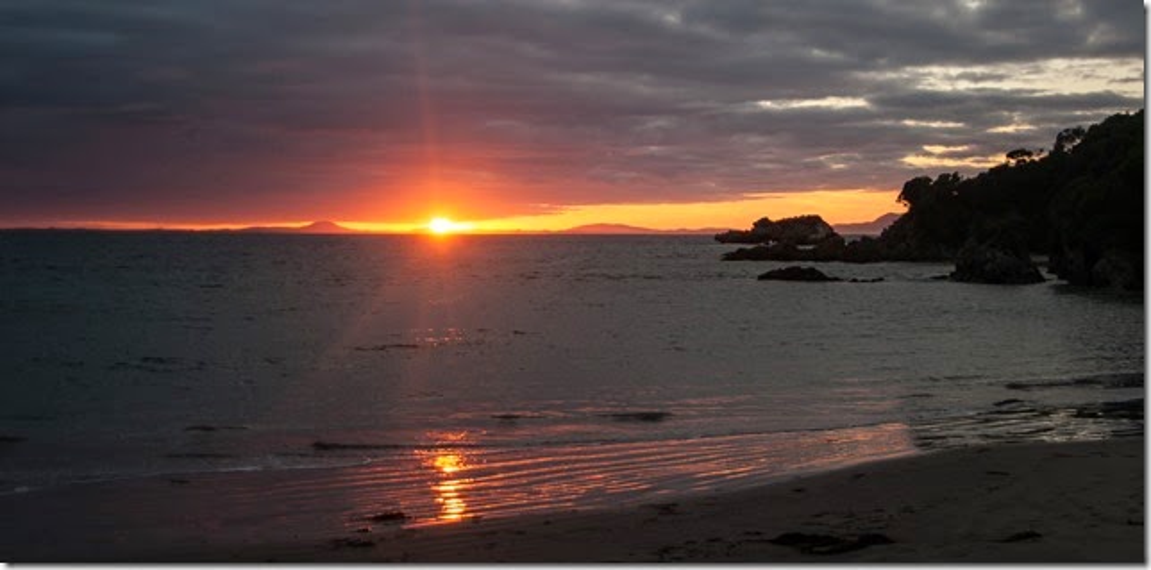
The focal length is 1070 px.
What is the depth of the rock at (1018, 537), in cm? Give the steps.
Endpoints: (999, 539), (1043, 535)
True span ≈ 36.0 cm
Span in pixels = √((1043 - 999)² + (539 - 535)²) = 44 px
Depth = focal length × true span / span in pixels = 1070 × 36.0 / 44 = 875.5 cm
